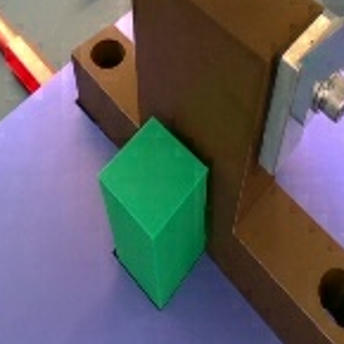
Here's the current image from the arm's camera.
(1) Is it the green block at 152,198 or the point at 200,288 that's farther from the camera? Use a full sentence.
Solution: Measured from the camera, the farther of the green block at 152,198 and the point at 200,288 is the point at 200,288.
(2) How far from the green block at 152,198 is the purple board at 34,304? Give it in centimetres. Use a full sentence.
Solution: From the purple board at 34,304 to the green block at 152,198 it is 7.9 cm.
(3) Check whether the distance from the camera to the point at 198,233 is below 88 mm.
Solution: No.
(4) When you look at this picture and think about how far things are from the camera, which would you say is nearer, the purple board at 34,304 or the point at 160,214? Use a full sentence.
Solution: When the purple board at 34,304 and the point at 160,214 are compared by distance to the camera, the closer is the point at 160,214.
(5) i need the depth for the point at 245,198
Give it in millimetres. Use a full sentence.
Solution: The point at 245,198 appears at a camera distance of 154 mm.
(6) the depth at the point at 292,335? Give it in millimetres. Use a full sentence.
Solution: Relative to the camera, the point at 292,335 sits at a depth of 162 mm.
